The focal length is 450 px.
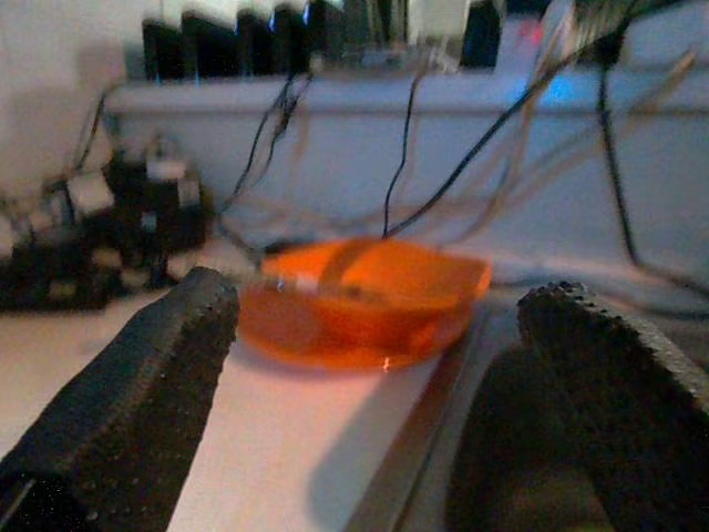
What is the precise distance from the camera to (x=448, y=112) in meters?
0.50

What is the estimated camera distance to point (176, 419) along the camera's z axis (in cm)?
6.9

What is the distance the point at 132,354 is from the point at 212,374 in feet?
0.07

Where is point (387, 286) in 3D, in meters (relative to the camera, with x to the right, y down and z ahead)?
(0.038, 0.027, 0.462)

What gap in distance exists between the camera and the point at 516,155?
0.48 m

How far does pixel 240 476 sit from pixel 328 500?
52mm

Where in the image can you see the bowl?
(366, 293)

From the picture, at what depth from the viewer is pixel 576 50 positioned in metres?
0.44

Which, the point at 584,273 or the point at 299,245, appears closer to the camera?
the point at 584,273

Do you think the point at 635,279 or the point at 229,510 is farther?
the point at 635,279

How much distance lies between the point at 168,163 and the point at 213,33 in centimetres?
23.3

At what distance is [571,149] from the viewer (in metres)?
0.45

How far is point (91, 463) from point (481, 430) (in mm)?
295

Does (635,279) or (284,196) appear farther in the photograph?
(284,196)

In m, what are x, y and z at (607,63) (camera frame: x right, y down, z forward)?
(0.247, -0.188, 0.421)

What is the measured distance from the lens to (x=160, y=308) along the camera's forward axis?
78mm

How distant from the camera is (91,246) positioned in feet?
1.57

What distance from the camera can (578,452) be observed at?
78 mm
